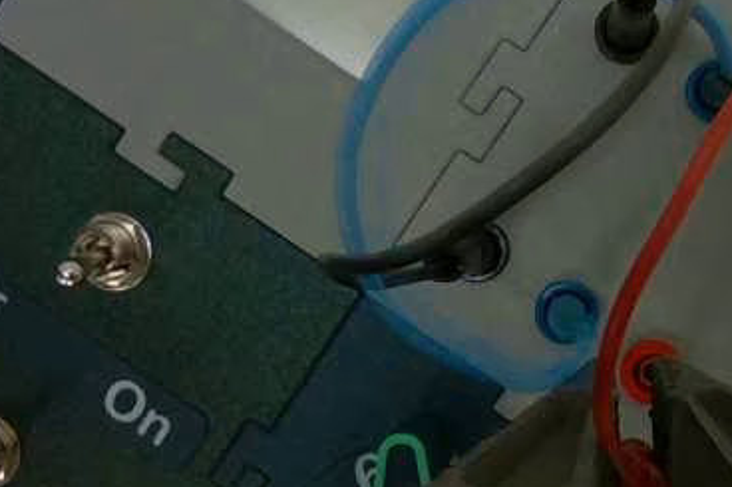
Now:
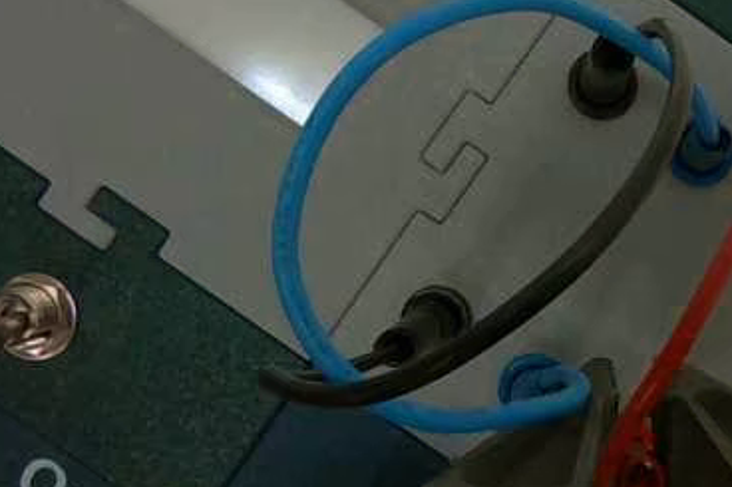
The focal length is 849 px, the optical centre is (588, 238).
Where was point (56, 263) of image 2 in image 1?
[133, 203]
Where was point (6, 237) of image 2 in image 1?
[87, 180]
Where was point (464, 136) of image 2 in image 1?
[500, 80]
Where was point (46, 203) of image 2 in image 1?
[122, 149]
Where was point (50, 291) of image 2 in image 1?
[128, 228]
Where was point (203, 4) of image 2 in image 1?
out of view
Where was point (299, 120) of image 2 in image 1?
[349, 68]
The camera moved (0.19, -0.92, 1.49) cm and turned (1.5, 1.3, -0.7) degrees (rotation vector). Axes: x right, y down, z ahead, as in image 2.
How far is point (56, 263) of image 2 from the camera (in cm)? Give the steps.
Match in image 1: (133, 203)
Lens distortion: small
Corrected for the turn = (133, 203) rotated by (-1.5, -1.3, 0.7) degrees = (109, 219)
Disparity in x = 109 - 56 = 53 px
Pixels from centre = 109 - 588 = -479 px
Depth = (focal length * move right - pixels from centre * move ahead) / disparity = (849 * 0.19 - (-479) * 1.49) / 53 = (161.31 - (-713.71)) / 53 = 875.02 / 53 = 16.5 cm
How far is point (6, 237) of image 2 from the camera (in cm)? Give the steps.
Match in image 1: (87, 180)
Lens distortion: small
Corrected for the turn = (87, 180) rotated by (-1.5, -1.3, 0.7) degrees = (62, 195)
Disparity in x = 62 - 6 = 56 px
Pixels from centre = 62 - 588 = -526 px
Depth = (focal length * move right - pixels from centre * move ahead) / disparity = (849 * 0.19 - (-526) * 1.49) / 56 = (161.31 - (-783.74)) / 56 = 945.05 / 56 = 16.9 cm
